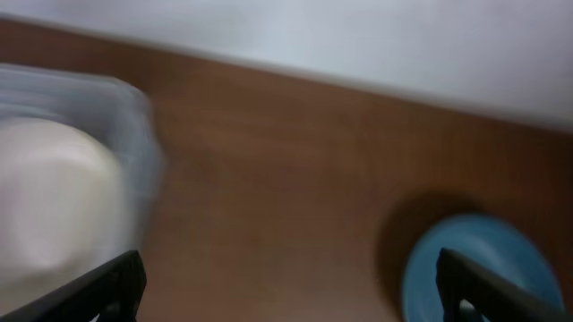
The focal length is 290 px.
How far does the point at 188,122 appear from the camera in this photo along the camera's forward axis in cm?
40.2

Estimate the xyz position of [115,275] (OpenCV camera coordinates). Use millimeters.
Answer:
(-47, 32, 81)

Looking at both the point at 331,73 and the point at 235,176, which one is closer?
the point at 235,176

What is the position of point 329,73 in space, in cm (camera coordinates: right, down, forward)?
(6.9, -13.2, 44.3)

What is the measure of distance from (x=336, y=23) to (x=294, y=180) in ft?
0.680

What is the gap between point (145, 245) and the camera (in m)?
0.356

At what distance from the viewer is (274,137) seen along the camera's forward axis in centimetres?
40.8

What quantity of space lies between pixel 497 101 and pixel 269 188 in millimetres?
386

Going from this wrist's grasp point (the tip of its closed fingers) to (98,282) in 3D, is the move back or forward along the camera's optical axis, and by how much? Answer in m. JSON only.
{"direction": "back", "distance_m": 0.021}

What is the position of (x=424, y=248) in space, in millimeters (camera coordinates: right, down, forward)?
(185, 116, 380)

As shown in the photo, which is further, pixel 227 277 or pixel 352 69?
pixel 352 69

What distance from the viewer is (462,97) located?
45.3 centimetres

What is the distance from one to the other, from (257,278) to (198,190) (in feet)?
0.443

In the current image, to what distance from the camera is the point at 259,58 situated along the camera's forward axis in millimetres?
437

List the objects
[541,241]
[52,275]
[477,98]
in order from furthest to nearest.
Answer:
[477,98] > [541,241] > [52,275]

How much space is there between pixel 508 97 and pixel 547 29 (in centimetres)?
14.5

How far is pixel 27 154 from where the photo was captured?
0.366 meters

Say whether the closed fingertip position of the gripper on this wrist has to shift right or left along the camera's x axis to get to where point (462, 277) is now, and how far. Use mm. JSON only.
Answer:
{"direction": "right", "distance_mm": 48}

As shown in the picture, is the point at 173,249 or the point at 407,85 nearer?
the point at 173,249

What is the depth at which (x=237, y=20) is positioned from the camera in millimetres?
377

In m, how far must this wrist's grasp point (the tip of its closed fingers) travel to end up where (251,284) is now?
0.289

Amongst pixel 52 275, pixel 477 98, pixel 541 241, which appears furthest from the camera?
pixel 477 98

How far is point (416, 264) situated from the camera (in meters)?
0.374

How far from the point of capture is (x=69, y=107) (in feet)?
1.263

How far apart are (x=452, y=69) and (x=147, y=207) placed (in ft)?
1.498

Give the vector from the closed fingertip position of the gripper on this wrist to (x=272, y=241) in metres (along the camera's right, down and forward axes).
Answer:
(-0.014, 0.070, 0.277)

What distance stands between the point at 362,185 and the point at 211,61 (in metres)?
0.283
